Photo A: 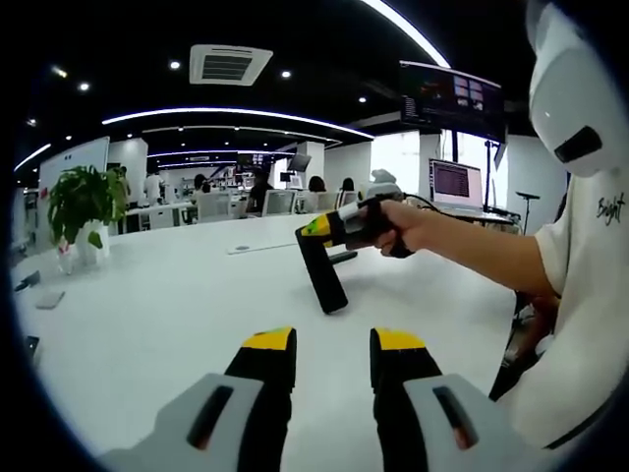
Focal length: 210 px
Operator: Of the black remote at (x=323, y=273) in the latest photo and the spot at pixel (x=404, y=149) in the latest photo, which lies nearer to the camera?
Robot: the black remote at (x=323, y=273) in the latest photo
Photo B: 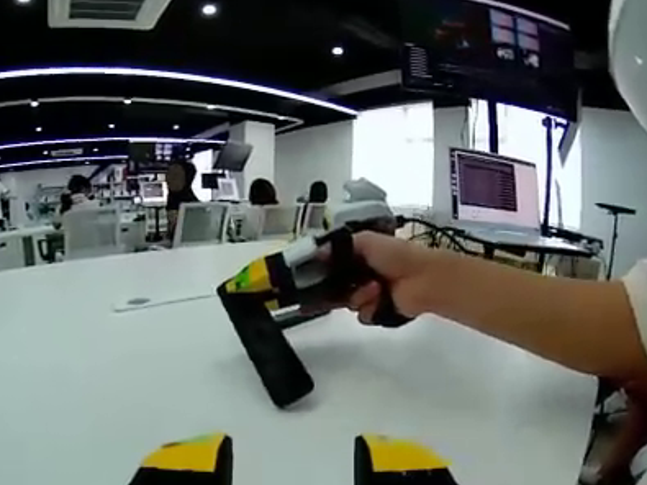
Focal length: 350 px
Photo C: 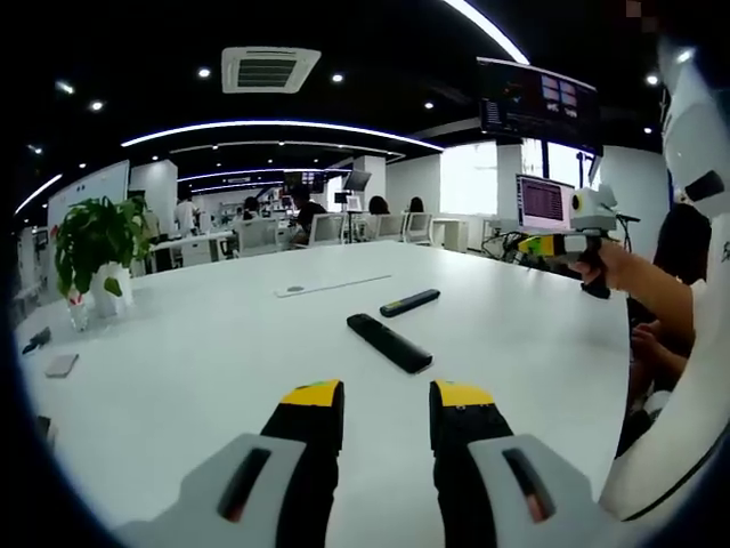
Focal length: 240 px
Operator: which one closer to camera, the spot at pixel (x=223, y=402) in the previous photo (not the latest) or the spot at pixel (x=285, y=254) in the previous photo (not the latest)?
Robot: the spot at pixel (x=223, y=402) in the previous photo (not the latest)
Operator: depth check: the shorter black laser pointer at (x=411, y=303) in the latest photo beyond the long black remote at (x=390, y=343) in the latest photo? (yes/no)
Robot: yes
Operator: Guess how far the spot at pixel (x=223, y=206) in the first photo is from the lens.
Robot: 2.42 meters
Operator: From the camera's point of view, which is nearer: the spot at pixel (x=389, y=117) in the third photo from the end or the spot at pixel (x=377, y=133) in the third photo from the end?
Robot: the spot at pixel (x=389, y=117) in the third photo from the end
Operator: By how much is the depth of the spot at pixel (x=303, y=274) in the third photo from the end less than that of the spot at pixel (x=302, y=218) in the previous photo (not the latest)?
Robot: 2.64 meters
